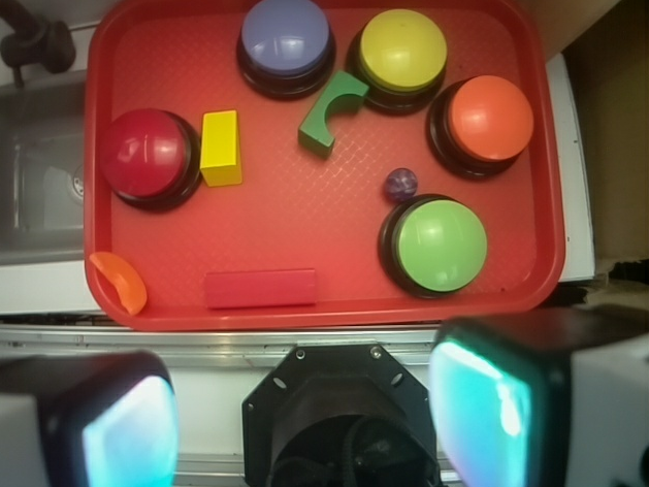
Is the red tray near column 333, row 230 nearer than 47 cm to the camera or not? True or false? True
What's the spatial distance between the red tray near column 333, row 230 and the small marbled purple ball near column 401, row 184? (Unit: cm) Reply in plain English. A straight line from the red tray near column 333, row 230 to the small marbled purple ball near column 401, row 184 would be 6.8 cm long.
Based on this photo, what's the distance between the purple button near column 288, row 42 and the orange button near column 488, row 121? (Unit: cm) Reply in plain English. The real-world distance between the purple button near column 288, row 42 and the orange button near column 488, row 121 is approximately 17.1 cm.
Less than 36 cm between the lens and the orange button near column 488, row 121? True or false? True
In the actual world, the green button near column 435, row 242 is how far from point column 434, row 153? (Unit: cm) Reply in plain English. Measured point to point, the green button near column 435, row 242 and point column 434, row 153 are 9.0 cm apart.
In this picture, how far from the camera is the green button near column 435, row 242? (Unit: cm) Reply in plain English. The camera sees the green button near column 435, row 242 at a depth of 26.3 cm.
